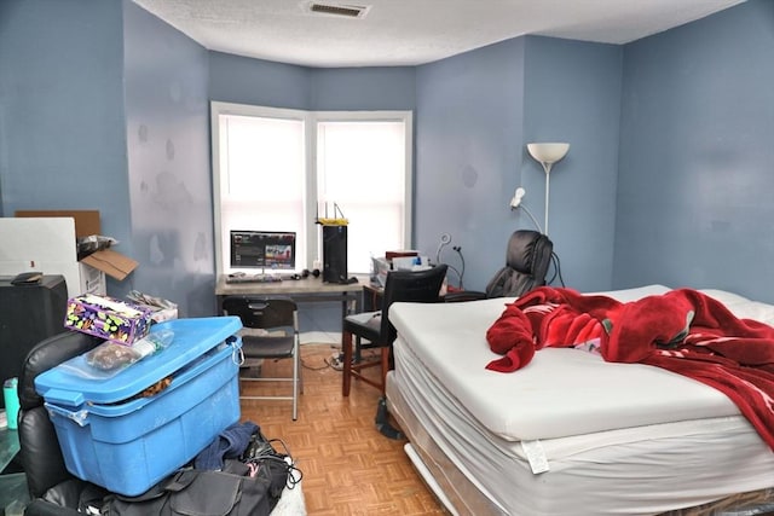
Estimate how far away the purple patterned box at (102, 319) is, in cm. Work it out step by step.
Edges: (67, 308), (149, 330)
Physical size ≈ 23.8 cm
Apparent size = √((149 - 67)² + (330 - 308)²) = 85 px
Focal length ≈ 540 px
Distance = focal length · physical size / apparent size = 540 · 23.8 / 85 = 151.2 cm
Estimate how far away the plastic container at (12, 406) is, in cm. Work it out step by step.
Edges: (10, 378), (14, 429)
Physical size ≈ 16.8 cm
Apparent size = √((14 - 10)² + (429 - 378)²) = 51 px
Distance = focal length · physical size / apparent size = 540 · 16.8 / 51 = 177.9 cm
